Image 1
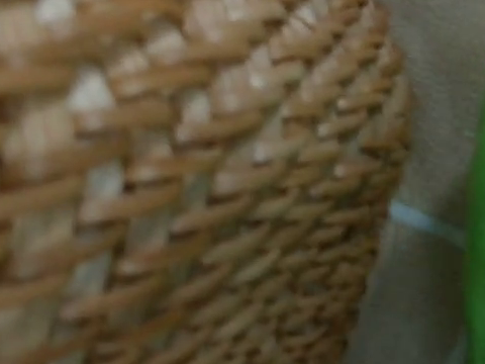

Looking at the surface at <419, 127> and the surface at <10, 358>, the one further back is the surface at <419, 127>.
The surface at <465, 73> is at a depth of one hundred fifty-six millimetres.
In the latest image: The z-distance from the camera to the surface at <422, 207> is one hundred sixty millimetres.
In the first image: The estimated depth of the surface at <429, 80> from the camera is one hundred fifty-nine millimetres.
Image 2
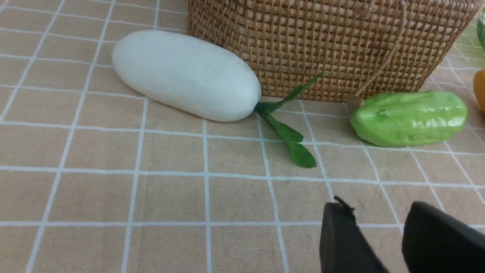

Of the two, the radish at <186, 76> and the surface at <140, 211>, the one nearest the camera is the surface at <140, 211>.
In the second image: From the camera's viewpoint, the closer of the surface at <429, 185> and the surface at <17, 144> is the surface at <17, 144>.
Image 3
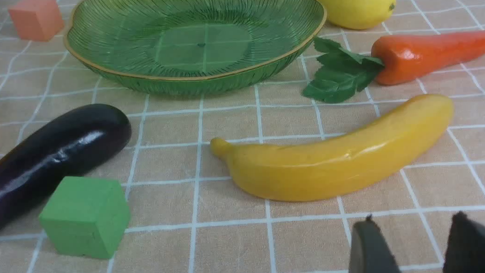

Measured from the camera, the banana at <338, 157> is two hundred sixty-one millimetres away.
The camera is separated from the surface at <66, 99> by three hundred eighty-seven millimetres.
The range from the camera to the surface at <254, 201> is two hundred eighty-one millimetres.
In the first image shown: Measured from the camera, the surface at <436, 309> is one hundred sixty-one millimetres away.
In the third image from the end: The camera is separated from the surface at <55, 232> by eighty-five millimetres.
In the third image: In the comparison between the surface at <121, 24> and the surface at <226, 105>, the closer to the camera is the surface at <226, 105>.
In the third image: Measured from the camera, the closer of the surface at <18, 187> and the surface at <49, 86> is the surface at <18, 187>.
